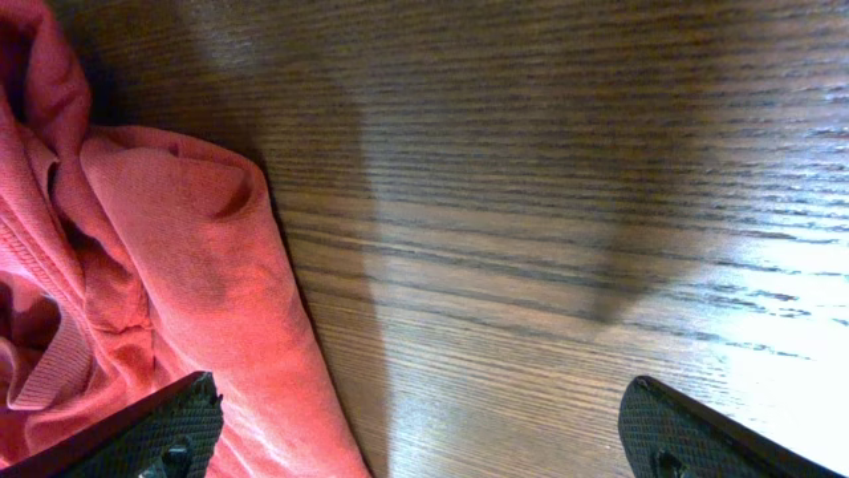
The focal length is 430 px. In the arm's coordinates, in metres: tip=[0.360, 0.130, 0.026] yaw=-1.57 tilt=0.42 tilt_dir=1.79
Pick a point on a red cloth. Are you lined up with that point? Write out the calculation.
Red cloth: at (125, 178)
Going straight down, the gripper lands at: (472, 301)
Offset right in the image: about -0.091 m
Offset up in the image: about 0.034 m
Image right, in the arm's axes = (cos(yaw), sin(yaw)) = (cos(-1.57), sin(-1.57)) = (0.001, -1.000)
Image up, in the arm's axes = (-sin(yaw), cos(yaw)) = (1.000, 0.001)
Move = offset right * image right + offset up * image up = -0.091 * (0.001, -1.000) + 0.034 * (1.000, 0.001) = (0.034, 0.091) m
Goal = tip + move = (0.360, 0.130) + (0.034, 0.091) = (0.394, 0.221) m
Length of the move = sqrt(0.034^2 + 0.091^2) = 0.097 m
Lined up (within 0.02 m)? 0.097 >= 0.02, so no
